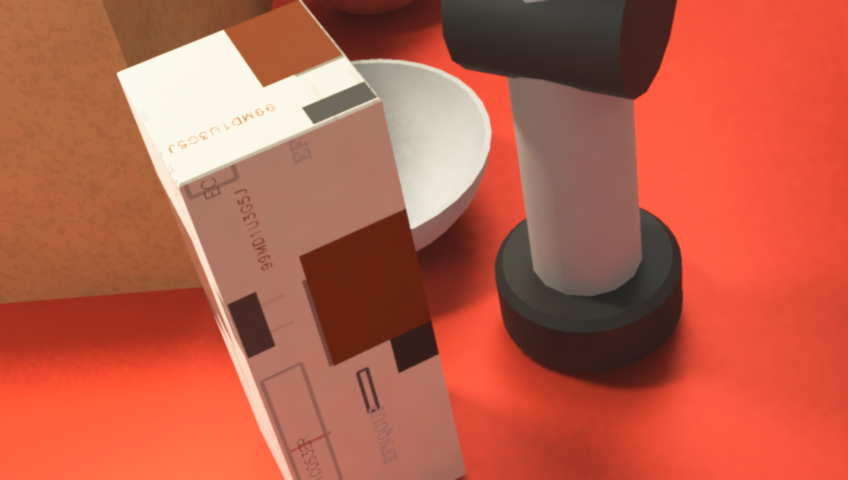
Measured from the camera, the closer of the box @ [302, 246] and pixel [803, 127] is the box @ [302, 246].
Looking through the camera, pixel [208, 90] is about 42.2 cm away.
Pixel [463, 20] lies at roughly 47.1 cm from the camera.
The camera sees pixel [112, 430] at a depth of 59.6 cm.
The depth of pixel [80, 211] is 61.9 cm.
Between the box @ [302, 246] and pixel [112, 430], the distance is 21.6 cm.
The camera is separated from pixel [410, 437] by 51.5 cm.
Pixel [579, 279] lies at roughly 55.6 cm from the camera.
